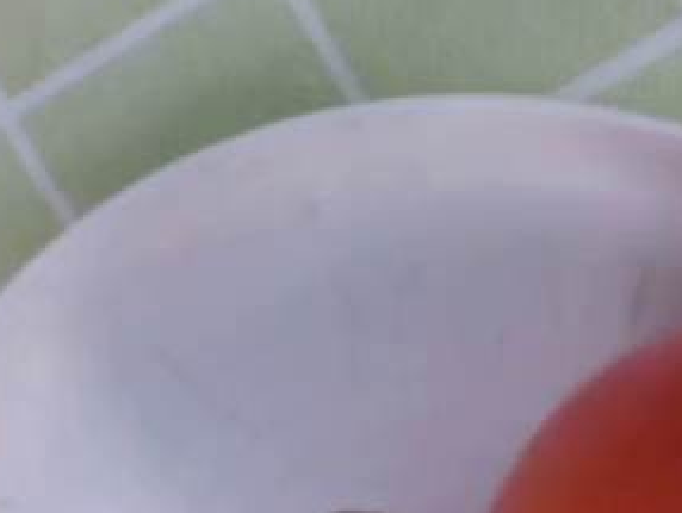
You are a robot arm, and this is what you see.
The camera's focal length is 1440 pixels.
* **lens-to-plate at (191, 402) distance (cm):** 22.3
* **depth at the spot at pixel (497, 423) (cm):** 21.8
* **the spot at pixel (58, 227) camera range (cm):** 22.7
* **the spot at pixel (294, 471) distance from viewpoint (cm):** 22.3
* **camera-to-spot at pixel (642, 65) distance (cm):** 21.2
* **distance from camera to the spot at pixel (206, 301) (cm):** 21.9
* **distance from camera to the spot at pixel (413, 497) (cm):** 22.2
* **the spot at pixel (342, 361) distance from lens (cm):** 21.9
